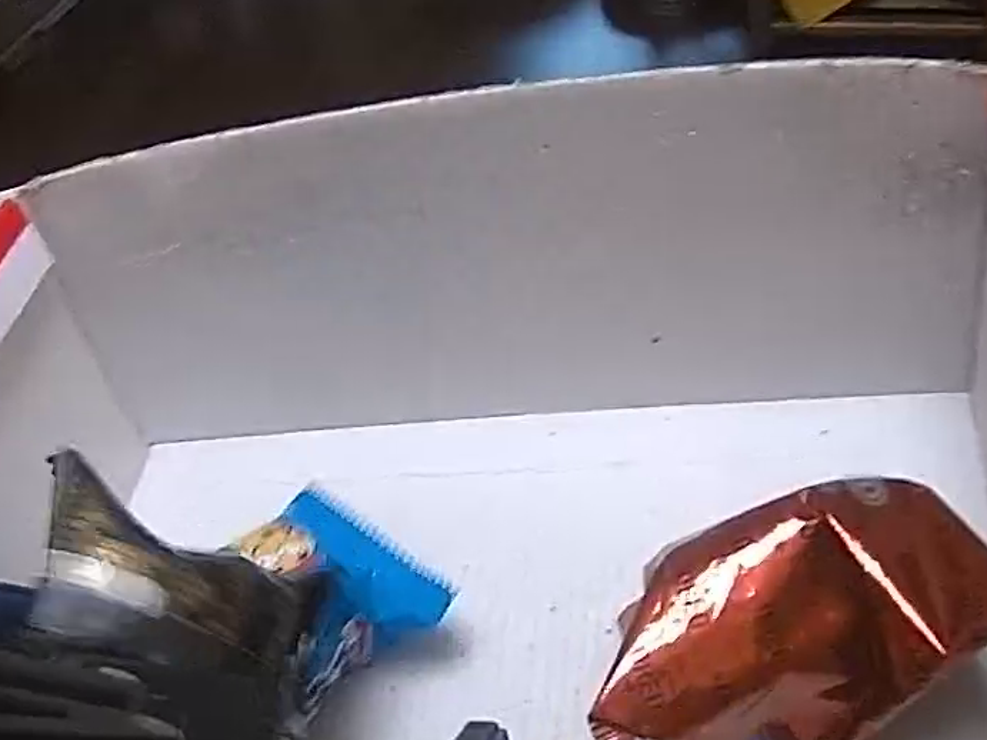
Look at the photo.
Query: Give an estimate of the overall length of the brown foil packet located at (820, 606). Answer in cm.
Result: around 8.5 cm
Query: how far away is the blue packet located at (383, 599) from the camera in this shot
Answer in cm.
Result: around 25.4 cm
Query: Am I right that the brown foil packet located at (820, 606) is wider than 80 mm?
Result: no
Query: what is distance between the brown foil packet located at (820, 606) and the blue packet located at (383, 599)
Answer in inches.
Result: around 4.3 in
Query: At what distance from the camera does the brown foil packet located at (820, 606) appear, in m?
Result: around 0.204 m
